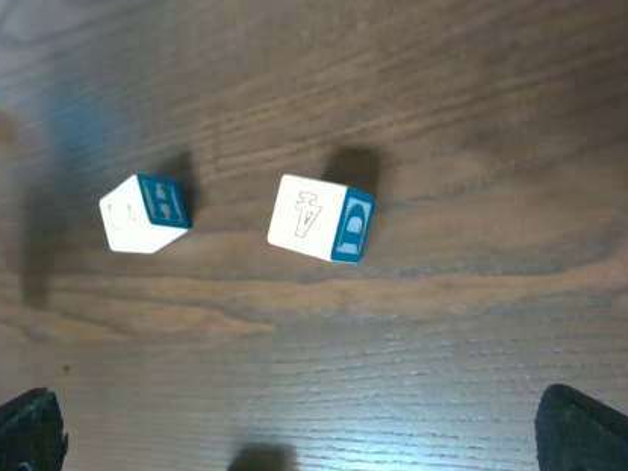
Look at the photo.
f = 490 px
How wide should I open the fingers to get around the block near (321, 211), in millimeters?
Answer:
29 millimeters wide.
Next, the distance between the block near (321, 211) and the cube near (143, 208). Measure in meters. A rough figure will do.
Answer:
0.10 meters or so.
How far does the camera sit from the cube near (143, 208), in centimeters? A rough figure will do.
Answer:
Its depth is about 24 centimeters.
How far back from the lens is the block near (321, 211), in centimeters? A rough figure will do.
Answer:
19 centimeters from the camera.
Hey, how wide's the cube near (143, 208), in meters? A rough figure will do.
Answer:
It measures about 0.04 meters.
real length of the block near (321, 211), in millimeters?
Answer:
close to 41 millimeters
